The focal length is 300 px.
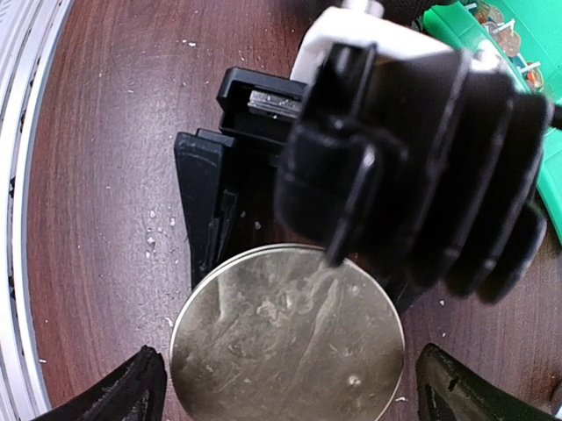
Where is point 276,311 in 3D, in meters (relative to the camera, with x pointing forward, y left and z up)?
(0.092, 0.003, -0.033)

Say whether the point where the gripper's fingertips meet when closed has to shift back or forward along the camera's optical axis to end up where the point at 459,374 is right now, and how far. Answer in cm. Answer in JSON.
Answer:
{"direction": "back", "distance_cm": 2.5}

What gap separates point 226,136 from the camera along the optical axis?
0.368ft

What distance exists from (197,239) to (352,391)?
0.08 m

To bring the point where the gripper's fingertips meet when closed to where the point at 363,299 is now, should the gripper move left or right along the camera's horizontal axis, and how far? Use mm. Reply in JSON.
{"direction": "right", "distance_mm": 25}

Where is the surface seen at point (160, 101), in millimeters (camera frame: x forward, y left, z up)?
(168, 79, 67)

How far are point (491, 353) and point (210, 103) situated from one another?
25.2 cm

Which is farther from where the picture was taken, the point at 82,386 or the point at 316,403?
the point at 82,386

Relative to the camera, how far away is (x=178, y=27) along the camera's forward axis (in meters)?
0.17

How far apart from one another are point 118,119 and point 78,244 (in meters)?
0.08

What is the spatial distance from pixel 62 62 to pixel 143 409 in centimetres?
24.1

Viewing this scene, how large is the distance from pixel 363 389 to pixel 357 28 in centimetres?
10.5

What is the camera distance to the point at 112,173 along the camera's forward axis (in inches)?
6.33

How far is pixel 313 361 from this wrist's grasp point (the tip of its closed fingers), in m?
0.009

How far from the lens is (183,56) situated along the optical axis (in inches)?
6.78

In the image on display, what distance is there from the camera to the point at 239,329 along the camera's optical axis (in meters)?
0.09

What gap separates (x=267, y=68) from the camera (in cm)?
17.3

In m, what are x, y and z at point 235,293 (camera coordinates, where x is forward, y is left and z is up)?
(0.092, 0.016, -0.027)

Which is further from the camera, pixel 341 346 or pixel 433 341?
pixel 433 341

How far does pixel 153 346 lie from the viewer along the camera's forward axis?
0.491 feet

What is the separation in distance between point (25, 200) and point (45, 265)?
0.05 metres

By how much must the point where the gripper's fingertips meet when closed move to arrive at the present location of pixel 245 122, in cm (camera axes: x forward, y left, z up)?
(2.4, 1.8, 8.9)

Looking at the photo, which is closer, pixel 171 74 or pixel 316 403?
pixel 316 403

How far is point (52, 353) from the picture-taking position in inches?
5.66

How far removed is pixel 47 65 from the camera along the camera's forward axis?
6.63 inches
